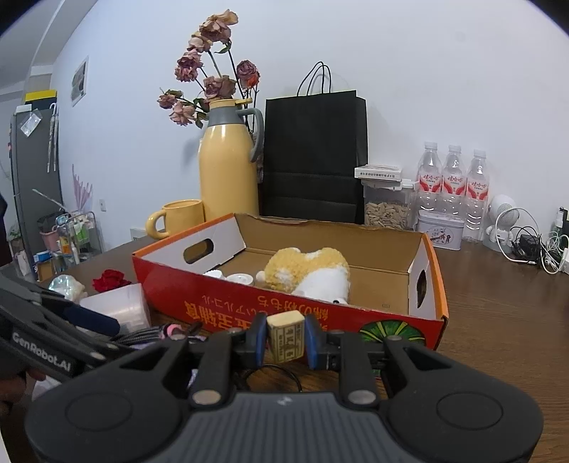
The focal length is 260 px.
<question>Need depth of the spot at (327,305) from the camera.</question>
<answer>18.6 centimetres</answer>
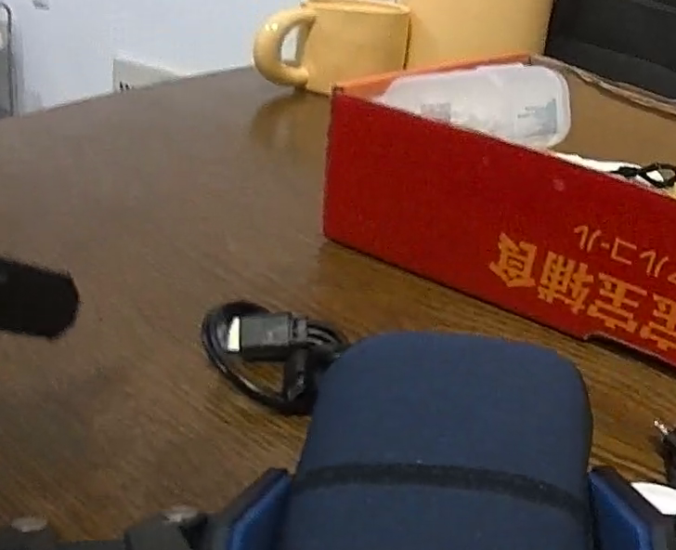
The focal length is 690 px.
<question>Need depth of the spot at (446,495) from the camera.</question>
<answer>10.0 centimetres</answer>
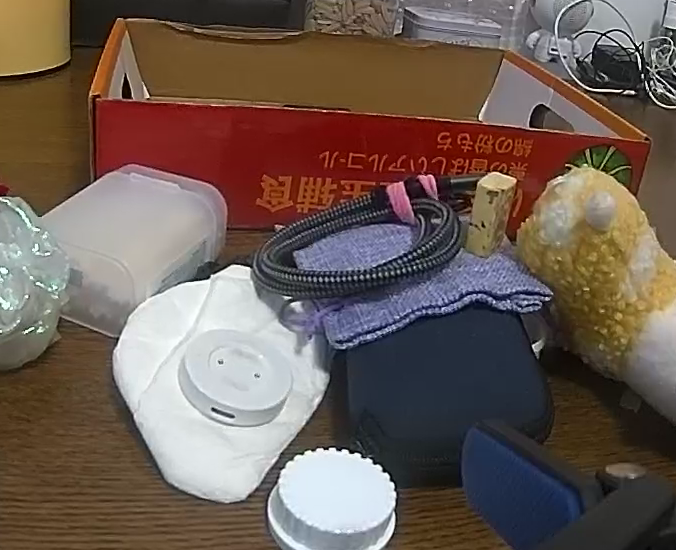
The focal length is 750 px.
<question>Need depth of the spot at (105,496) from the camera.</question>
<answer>22.6 centimetres</answer>
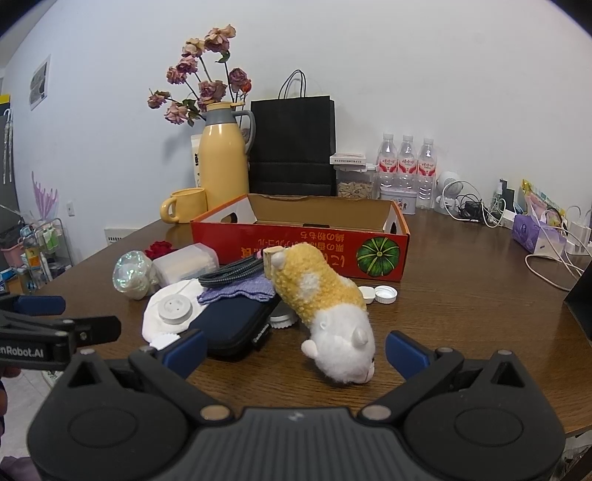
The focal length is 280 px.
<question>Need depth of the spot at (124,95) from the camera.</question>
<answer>89.6 centimetres</answer>
